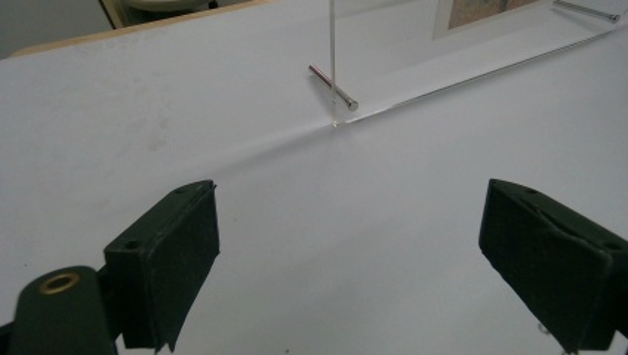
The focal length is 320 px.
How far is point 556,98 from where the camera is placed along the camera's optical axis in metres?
0.26

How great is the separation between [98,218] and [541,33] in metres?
0.43

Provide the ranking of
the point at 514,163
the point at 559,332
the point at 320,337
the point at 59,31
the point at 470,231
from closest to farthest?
the point at 559,332 < the point at 320,337 < the point at 470,231 < the point at 514,163 < the point at 59,31

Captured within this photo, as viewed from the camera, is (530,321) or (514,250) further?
(530,321)

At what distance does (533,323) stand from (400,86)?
7.57 inches

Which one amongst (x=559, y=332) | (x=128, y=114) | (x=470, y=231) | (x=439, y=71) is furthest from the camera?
(x=439, y=71)

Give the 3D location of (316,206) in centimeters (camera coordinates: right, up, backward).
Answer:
(0.1, -1.7, -19.5)

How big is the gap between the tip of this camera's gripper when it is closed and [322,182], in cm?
9.3

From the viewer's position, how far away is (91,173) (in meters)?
0.21

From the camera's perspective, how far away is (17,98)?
26.2 centimetres

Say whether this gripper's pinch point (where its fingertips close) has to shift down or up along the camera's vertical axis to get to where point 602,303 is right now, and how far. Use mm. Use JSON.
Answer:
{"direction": "down", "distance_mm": 17}

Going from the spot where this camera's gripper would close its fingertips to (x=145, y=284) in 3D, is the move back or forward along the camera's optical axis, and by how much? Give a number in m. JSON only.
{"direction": "back", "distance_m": 0.050}

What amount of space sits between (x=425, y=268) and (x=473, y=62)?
21.7 cm

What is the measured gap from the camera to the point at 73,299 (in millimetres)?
57

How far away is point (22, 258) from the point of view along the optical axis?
174mm

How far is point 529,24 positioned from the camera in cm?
34.2

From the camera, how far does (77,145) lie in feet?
0.75

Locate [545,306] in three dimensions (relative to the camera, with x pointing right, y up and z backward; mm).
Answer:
(53, -30, -73)

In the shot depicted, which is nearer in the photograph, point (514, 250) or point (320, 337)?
point (514, 250)

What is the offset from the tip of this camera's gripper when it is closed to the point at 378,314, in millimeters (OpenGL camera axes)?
(21, -59, -42)

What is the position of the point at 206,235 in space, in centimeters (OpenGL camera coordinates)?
(-3.0, -1.6, -8.8)

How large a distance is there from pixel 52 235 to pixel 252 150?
0.414 feet

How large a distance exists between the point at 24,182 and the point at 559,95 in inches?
15.80

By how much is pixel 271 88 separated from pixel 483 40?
0.22m

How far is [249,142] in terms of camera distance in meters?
0.23

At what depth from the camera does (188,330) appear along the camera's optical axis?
0.493 ft

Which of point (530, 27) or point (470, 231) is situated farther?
point (530, 27)
